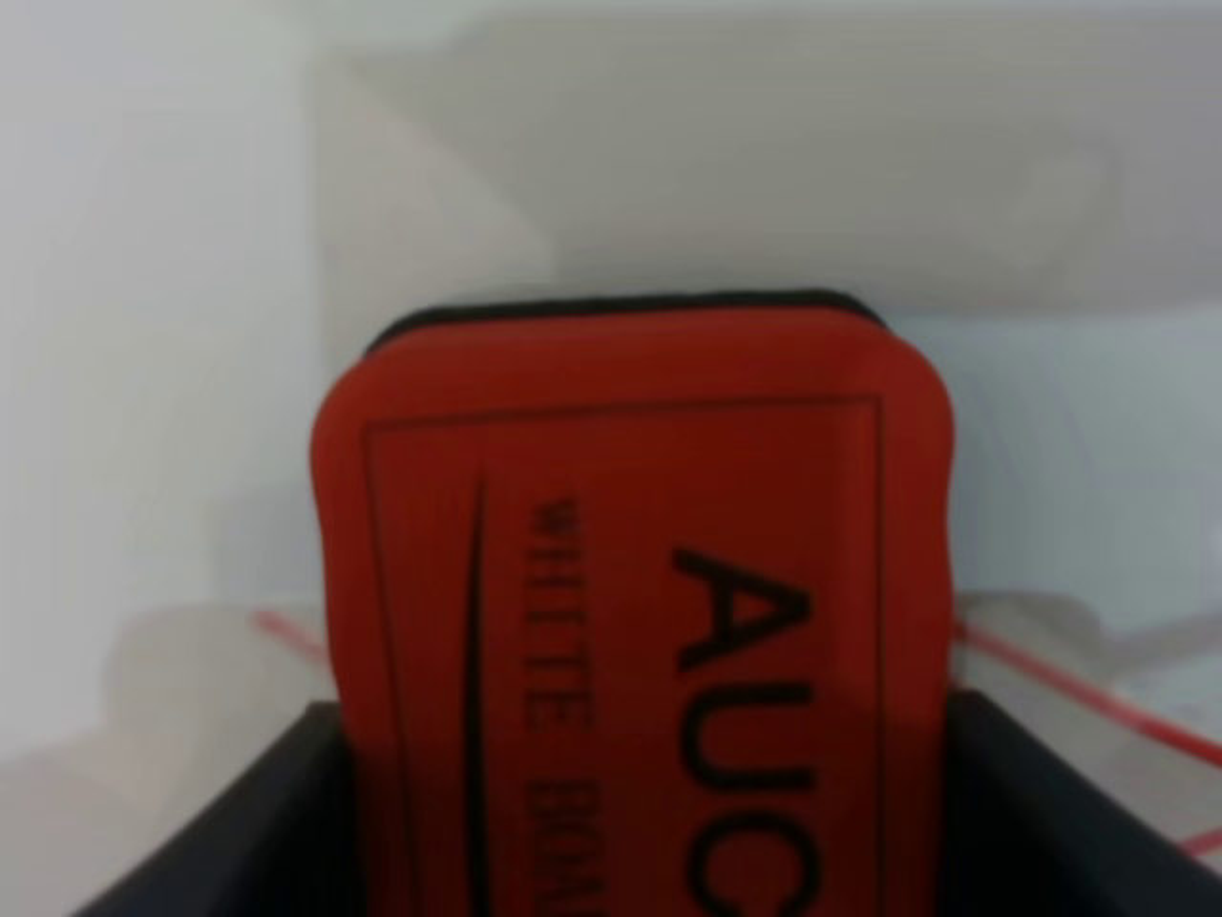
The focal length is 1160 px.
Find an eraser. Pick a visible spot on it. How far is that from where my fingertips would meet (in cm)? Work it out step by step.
Where the fingertips would meet: pixel (639, 751), depth: about 12.0 cm
Eraser: pixel (631, 633), depth: about 9.2 cm
Forward = object depth - fingertip depth = 9.2 - 12.0 = -2.8 cm
Right of the fingertips: about -0.1 cm
Down from the fingertips: about -1.6 cm
Distance = sqrt(forward^2 + right^2 + down^2) = sqrt((-2.8)^2 + (-0.1)^2 + (-1.6)^2) = 3.2 cm
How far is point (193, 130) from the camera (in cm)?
11.6
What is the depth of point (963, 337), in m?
0.122
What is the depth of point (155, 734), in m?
0.137
